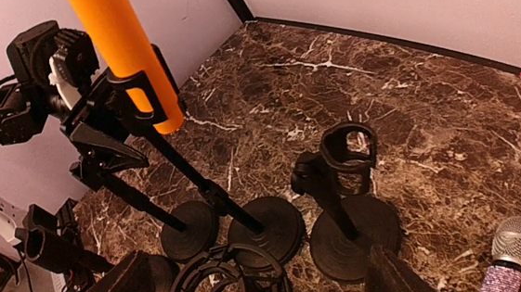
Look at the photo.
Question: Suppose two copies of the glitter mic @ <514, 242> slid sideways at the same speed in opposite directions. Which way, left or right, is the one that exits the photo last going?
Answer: left

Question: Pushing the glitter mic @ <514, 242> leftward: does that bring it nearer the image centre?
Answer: yes

